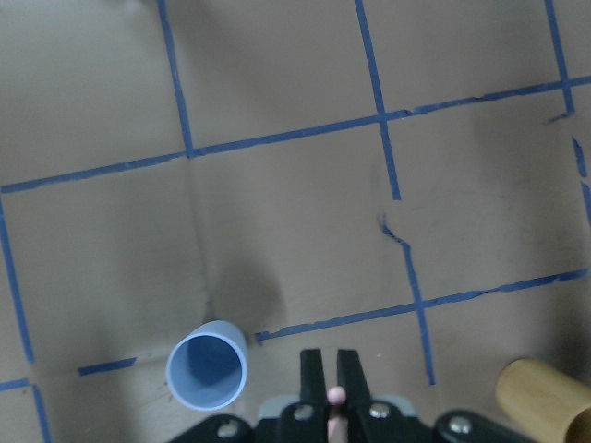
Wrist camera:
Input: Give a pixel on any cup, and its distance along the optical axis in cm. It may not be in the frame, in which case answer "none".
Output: column 206, row 365, 51 cm
